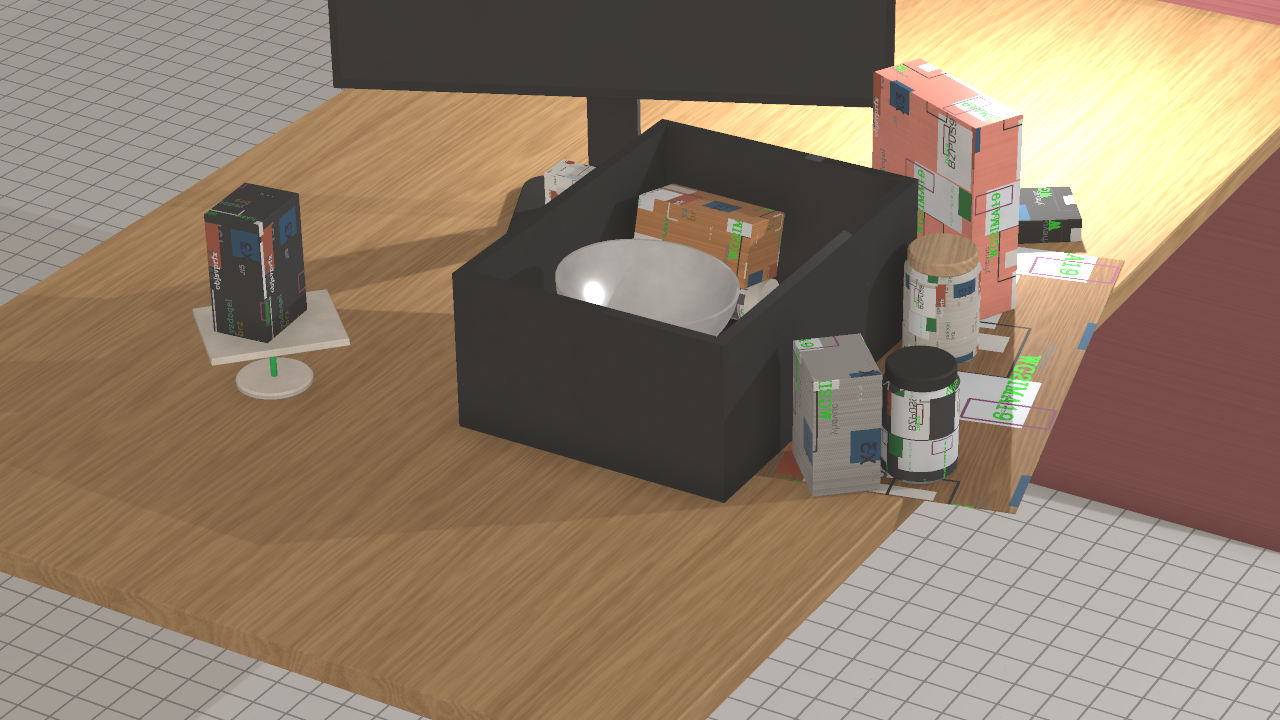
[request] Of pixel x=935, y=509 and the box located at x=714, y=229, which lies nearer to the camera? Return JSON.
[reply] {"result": "box located at x=714, y=229"}
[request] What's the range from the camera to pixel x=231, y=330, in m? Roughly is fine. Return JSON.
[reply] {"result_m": 3.4}
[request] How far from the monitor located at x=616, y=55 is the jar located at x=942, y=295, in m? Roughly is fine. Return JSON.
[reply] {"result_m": 0.5}
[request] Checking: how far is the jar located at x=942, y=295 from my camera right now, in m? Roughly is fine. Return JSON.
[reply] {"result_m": 3.5}
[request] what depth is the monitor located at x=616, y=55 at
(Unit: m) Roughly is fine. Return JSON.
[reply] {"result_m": 3.7}
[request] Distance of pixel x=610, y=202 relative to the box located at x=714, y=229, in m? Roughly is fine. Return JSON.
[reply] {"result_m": 0.1}
